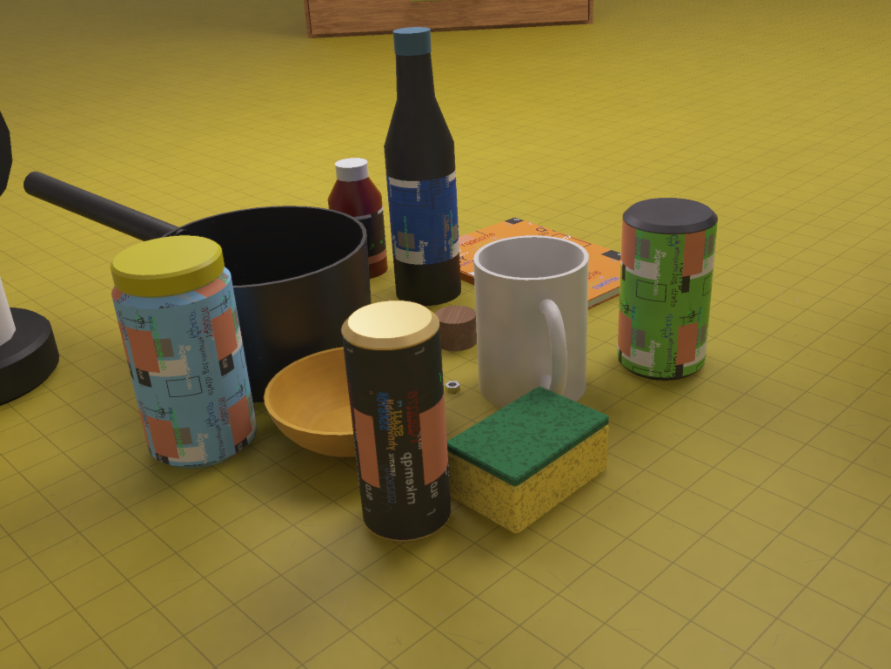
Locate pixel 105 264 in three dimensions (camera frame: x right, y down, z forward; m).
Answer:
(-0.349, -0.072, 0.948)

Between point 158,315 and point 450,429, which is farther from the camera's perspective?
point 450,429

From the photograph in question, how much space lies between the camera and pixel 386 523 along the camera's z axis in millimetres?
528

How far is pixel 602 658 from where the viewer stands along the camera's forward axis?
0.453 m

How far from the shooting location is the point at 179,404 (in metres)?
0.585

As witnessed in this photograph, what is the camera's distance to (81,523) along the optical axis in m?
0.569

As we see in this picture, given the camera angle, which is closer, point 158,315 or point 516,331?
point 158,315

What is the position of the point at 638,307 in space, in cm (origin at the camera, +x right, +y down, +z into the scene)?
(13.9, -1.9, 66.4)

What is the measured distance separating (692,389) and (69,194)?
54.0cm

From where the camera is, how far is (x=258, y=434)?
64.8 cm

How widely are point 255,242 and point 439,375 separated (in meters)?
0.354

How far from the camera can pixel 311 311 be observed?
2.188ft

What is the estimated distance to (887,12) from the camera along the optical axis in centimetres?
204.3

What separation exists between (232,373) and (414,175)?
25.5 centimetres

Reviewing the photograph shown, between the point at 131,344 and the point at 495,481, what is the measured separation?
24.1 centimetres

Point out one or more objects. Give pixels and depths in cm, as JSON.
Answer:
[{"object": "jar", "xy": [184, 349], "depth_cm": 56.9}, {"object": "bottle", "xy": [421, 180], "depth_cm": 76.8}]

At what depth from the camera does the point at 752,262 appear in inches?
34.18

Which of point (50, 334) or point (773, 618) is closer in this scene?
point (773, 618)
